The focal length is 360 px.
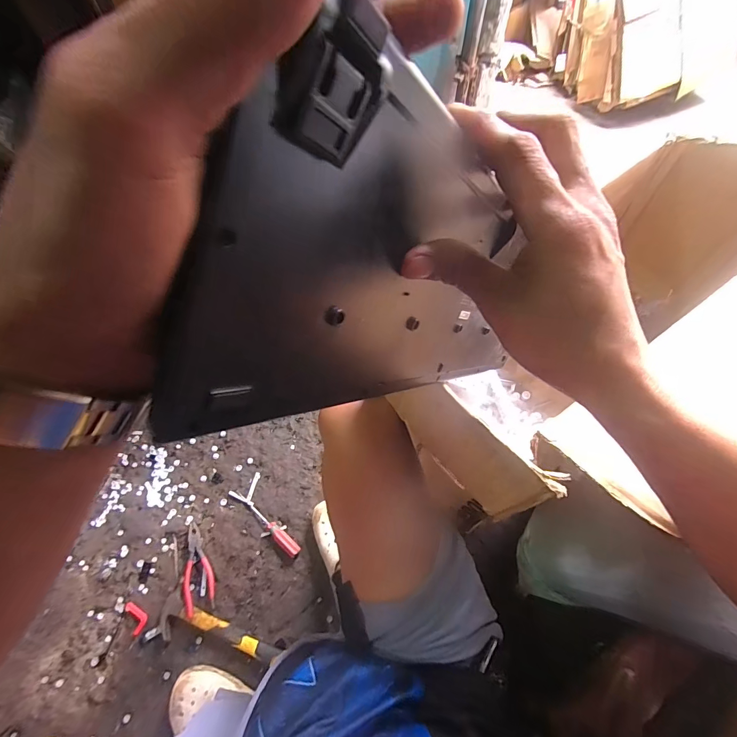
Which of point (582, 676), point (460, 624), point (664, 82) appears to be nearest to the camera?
point (460, 624)

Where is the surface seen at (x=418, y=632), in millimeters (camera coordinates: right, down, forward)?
(54, 287, 396)

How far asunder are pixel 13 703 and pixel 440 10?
1.076m

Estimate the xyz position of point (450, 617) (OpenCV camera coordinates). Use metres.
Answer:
(0.090, 0.273, 0.400)

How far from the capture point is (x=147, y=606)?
726 millimetres

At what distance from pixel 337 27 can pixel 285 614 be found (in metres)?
0.855

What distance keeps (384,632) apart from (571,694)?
1.343ft

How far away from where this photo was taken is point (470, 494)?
0.395 meters

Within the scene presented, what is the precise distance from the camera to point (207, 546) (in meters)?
0.769

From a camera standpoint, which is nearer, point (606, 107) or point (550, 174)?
point (550, 174)

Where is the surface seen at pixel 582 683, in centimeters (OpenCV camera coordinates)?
(33.9, 49.9, 57.8)

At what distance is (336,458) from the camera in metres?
0.432

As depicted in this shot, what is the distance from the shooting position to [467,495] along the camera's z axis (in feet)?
1.319

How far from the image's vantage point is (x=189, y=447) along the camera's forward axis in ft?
2.844

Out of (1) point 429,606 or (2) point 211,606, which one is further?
(2) point 211,606

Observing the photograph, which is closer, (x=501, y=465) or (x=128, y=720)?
(x=501, y=465)

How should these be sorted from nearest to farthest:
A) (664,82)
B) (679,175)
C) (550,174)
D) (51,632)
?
(550,174) → (679,175) → (51,632) → (664,82)

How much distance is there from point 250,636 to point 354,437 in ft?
1.747

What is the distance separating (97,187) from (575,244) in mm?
169

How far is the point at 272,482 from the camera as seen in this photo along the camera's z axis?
2.740ft

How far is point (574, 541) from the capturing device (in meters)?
0.587

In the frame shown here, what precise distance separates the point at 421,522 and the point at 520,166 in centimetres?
36.9

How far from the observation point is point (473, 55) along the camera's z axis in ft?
3.480
